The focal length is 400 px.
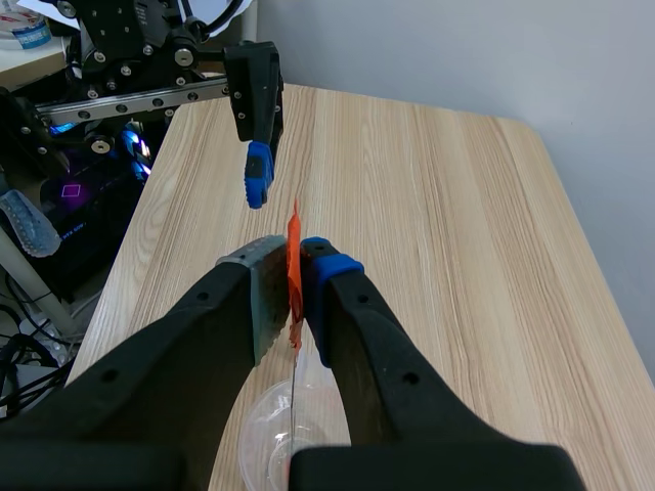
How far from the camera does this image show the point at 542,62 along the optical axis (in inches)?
25.01

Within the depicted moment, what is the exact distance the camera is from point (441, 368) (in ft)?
1.353

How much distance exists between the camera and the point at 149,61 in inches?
8.92

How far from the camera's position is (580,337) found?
46.2 centimetres

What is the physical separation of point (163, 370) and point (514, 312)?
47.2 cm

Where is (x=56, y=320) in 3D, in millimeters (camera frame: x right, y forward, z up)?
(-670, 959, -188)

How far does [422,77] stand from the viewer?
0.760 meters

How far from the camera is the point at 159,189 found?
49.1 cm

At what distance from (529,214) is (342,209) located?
275mm

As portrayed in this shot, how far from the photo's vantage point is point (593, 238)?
2.469ft

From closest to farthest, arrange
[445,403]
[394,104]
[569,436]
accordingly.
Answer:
[445,403], [569,436], [394,104]

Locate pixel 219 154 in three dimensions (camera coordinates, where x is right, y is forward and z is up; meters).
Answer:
(-0.154, 0.542, 0.120)

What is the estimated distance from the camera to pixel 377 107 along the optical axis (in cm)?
66.5

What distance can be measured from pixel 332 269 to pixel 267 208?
40.8 cm

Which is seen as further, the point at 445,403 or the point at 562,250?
the point at 562,250

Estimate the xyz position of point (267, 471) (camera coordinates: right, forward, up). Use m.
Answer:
(-0.055, 0.332, -0.191)

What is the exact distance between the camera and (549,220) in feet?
1.872

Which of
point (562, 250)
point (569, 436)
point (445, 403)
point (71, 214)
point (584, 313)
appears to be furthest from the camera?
point (71, 214)

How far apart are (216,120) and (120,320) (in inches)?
12.73

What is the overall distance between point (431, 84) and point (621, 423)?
0.613 metres

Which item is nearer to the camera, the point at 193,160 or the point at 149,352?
the point at 149,352

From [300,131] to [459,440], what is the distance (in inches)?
22.85

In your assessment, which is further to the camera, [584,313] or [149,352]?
[584,313]
